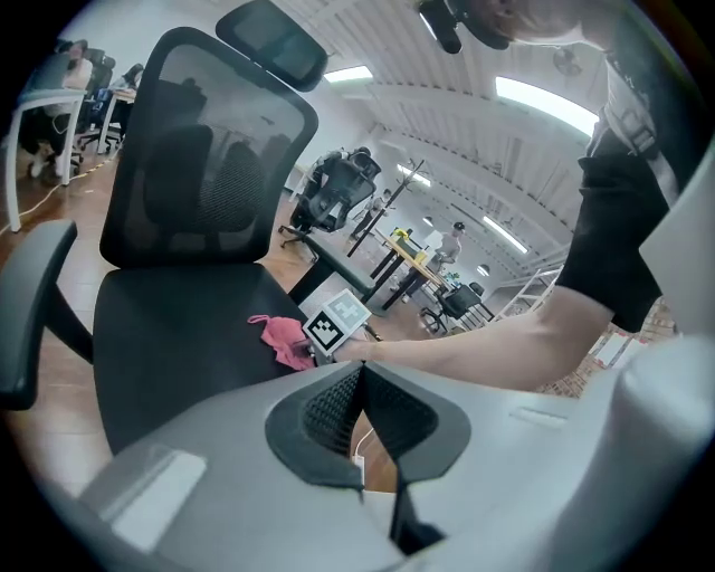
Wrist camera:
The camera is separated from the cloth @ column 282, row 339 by 0.35 meters.
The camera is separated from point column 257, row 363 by 0.29 meters.
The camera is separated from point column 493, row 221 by 2.86 meters.
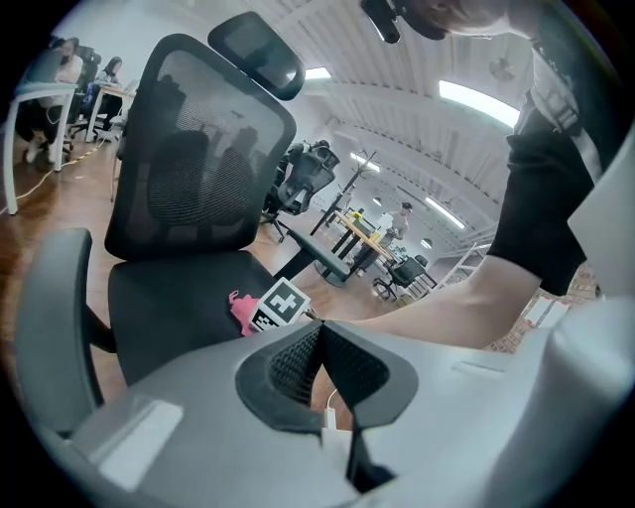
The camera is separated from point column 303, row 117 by 2.97 meters.
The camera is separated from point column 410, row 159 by 2.62 meters.
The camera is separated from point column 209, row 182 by 0.31 meters.
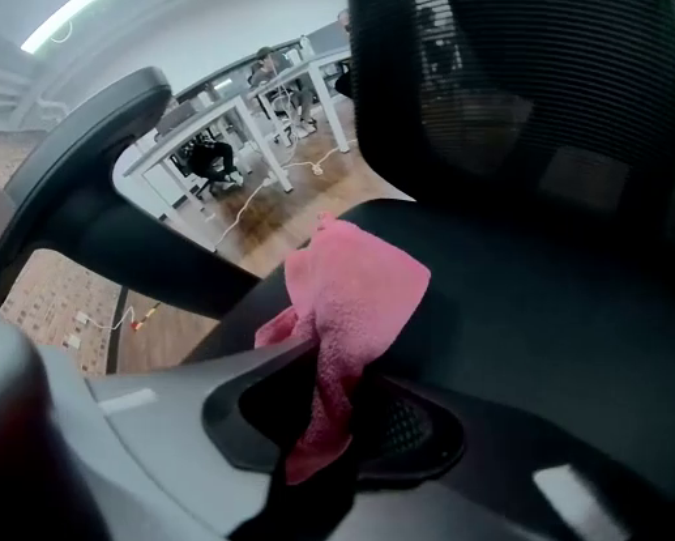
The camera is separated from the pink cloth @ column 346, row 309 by 0.10 meters.
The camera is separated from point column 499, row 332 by 0.09 meters.
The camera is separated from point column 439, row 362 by 0.10 meters.
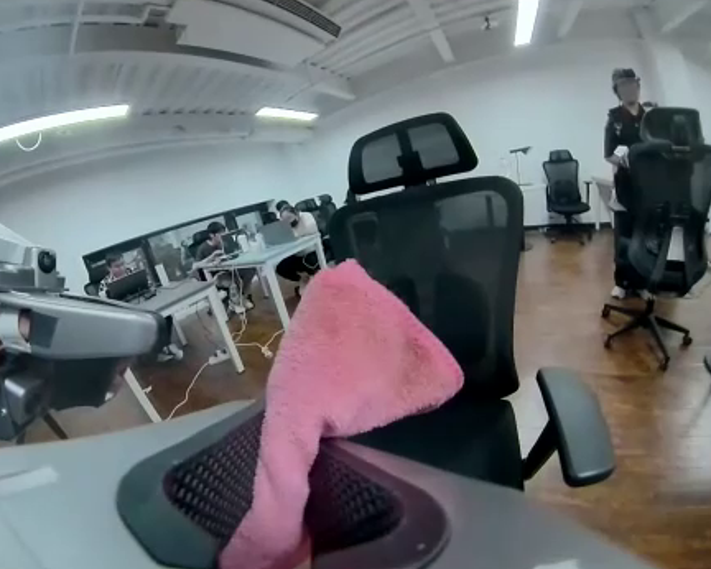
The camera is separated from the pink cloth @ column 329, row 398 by 0.09 meters.
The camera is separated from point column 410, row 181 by 0.59 meters.
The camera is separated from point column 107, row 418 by 1.04 meters.
